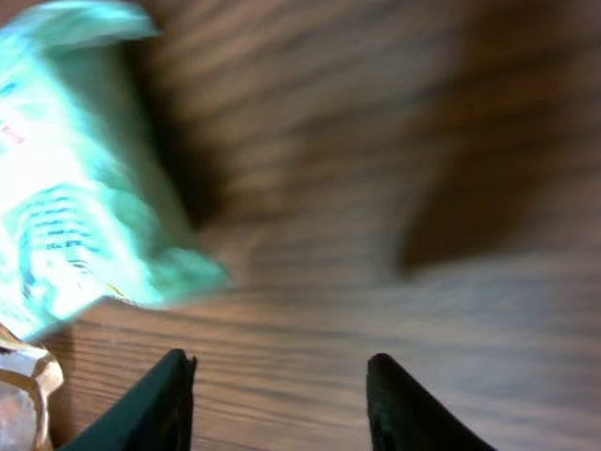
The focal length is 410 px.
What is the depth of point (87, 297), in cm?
12.5
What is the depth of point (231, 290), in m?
0.13
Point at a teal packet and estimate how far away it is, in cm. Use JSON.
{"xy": [34, 187], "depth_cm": 10.9}
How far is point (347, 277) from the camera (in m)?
0.11
